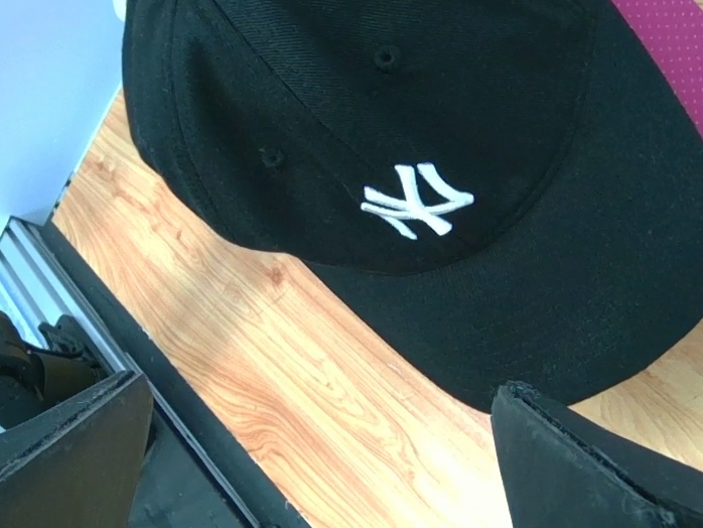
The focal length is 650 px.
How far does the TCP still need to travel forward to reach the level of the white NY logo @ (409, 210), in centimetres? 9.2
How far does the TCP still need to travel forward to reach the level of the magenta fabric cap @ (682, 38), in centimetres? 17.3
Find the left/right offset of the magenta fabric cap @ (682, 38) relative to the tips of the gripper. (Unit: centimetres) right: 14.9
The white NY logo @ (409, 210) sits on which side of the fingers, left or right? right
